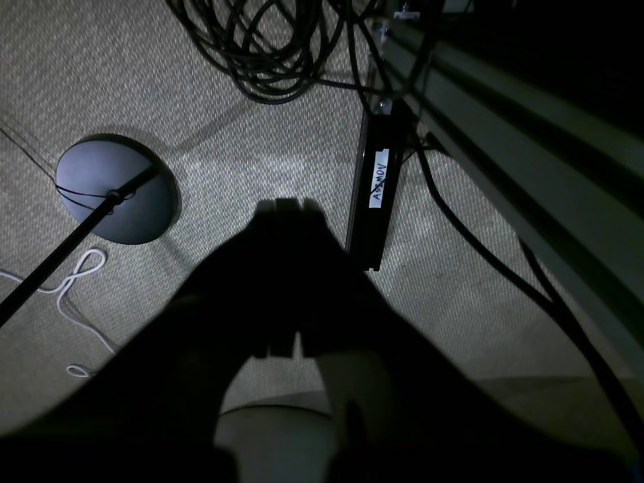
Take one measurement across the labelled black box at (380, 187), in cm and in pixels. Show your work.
Actual size ≈ 8.0 cm
Edge pixels: (354, 182), (395, 190)
Apparent size = √((395 − 354)² + (190 − 182)²) = 42 px
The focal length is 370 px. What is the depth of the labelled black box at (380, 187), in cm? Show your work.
Depth = focal length × actual size / apparent size = 370 × 8.0 / 42 = 70.5 cm
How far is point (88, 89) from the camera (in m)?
0.665
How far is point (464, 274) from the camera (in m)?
0.808
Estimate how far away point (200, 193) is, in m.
0.768
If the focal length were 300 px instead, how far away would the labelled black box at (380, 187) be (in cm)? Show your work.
Depth = focal length × actual size / apparent size = 300 × 8.0 / 42 = 57.1 cm
